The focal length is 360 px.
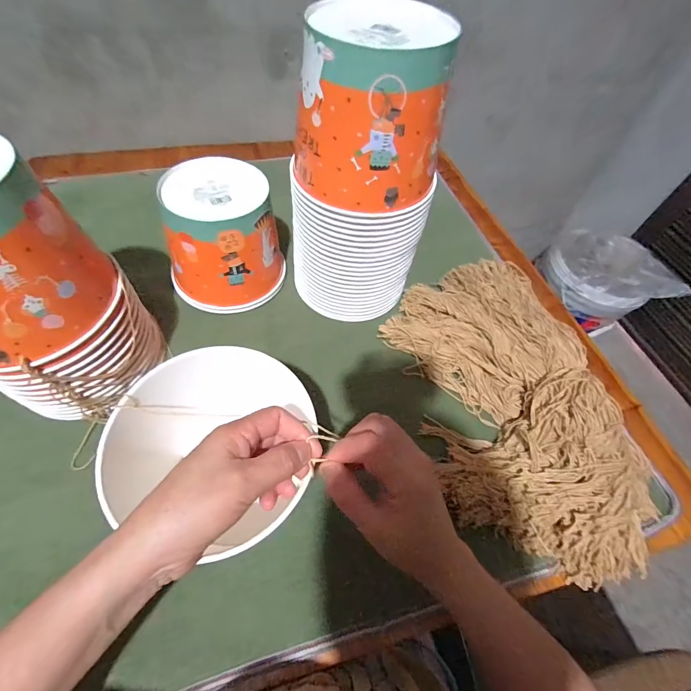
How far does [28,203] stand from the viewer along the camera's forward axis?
267mm

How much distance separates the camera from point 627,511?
357mm

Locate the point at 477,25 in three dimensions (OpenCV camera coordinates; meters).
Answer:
(0.263, -0.644, 0.716)

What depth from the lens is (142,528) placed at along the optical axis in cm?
19.2

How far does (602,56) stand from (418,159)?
2.729 feet

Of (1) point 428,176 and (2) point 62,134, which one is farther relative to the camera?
(2) point 62,134

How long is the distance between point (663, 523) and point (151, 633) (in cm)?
51.8

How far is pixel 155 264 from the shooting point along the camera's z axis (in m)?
0.58

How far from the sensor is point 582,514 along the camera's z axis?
1.164ft

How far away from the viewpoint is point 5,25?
1.724ft

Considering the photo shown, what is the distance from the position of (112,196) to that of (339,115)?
543 millimetres

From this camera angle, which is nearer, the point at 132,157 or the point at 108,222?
the point at 108,222

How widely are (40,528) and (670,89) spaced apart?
180.8 centimetres

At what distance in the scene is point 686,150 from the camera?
1.19 meters

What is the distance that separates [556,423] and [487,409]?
80 millimetres

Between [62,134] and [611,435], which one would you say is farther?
[62,134]

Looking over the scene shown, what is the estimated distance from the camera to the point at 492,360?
461 mm

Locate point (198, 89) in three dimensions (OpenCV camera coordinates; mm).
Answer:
(-282, -489, 664)

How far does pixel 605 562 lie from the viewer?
0.35 meters

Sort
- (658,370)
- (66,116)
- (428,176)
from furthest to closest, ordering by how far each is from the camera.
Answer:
(658,370) → (66,116) → (428,176)

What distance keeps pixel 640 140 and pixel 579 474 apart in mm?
1469

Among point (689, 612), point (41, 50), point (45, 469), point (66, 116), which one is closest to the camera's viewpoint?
point (45, 469)

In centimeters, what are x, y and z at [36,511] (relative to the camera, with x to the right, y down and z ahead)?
(-35.2, 18.8, 39.6)
